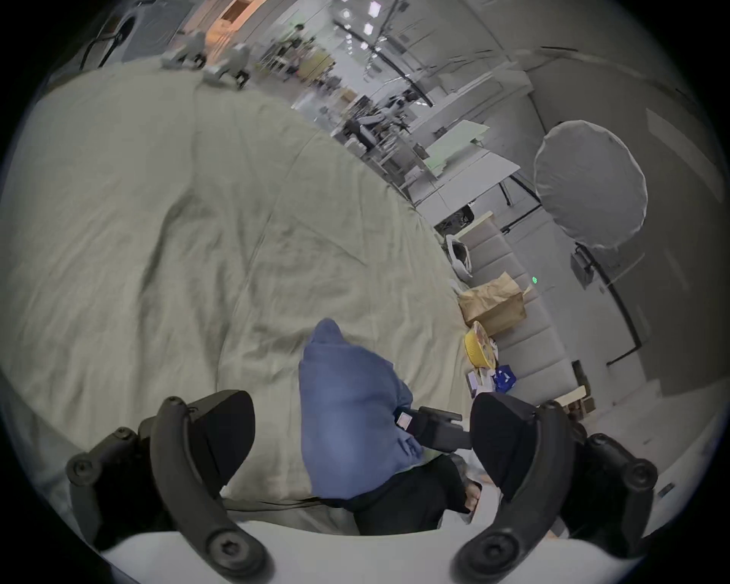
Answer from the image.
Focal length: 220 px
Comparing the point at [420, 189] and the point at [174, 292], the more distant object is the point at [420, 189].
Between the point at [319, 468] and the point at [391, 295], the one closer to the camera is the point at [319, 468].
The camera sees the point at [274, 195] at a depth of 32 centimetres.
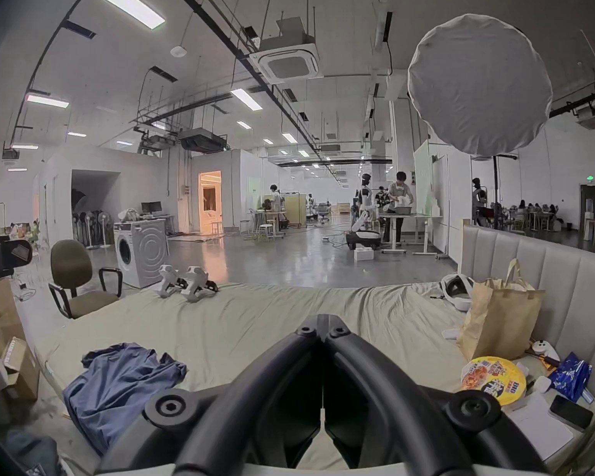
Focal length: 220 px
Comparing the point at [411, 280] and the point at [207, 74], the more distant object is the point at [207, 74].
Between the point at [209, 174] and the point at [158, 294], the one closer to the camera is the point at [158, 294].
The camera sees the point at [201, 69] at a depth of 480 centimetres.
